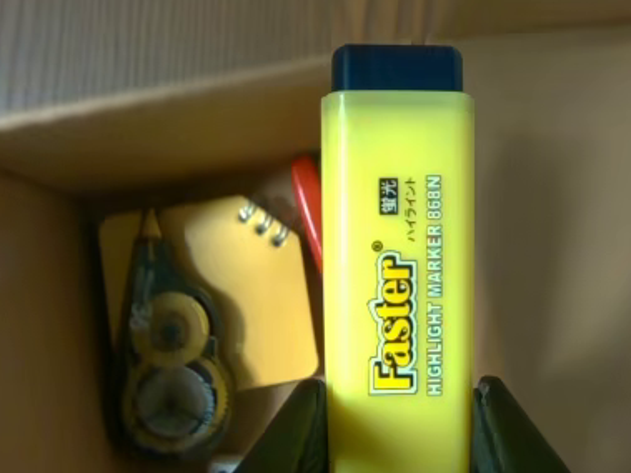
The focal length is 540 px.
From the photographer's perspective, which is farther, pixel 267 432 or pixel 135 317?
pixel 135 317

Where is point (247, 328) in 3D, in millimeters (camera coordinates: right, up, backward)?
(-27, -39, -233)

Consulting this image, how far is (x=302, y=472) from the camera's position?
0.224 ft

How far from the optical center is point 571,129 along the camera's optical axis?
0.522 feet

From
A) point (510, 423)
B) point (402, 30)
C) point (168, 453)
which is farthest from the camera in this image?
point (402, 30)

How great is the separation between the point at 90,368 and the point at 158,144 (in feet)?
0.304

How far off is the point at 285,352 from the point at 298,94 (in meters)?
0.114

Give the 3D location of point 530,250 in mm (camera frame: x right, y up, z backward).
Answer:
(64, -4, -155)

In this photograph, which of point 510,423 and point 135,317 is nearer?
point 510,423

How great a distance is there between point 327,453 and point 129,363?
0.520ft

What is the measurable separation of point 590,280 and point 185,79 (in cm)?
19.4

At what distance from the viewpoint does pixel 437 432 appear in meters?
0.081

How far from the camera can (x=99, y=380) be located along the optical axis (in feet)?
0.733

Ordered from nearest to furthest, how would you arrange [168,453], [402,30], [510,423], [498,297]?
[510,423] → [498,297] → [168,453] → [402,30]

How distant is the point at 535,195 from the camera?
15.6 centimetres

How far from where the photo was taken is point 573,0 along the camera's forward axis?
6.08 inches

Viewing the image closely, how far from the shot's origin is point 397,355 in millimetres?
81

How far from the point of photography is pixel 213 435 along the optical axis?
0.727 ft

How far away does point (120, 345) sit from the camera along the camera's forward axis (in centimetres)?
22.6

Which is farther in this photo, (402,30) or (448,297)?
(402,30)

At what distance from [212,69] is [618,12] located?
173mm

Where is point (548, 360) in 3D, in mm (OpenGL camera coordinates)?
(69, -37, -152)

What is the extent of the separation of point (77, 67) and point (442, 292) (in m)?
0.231
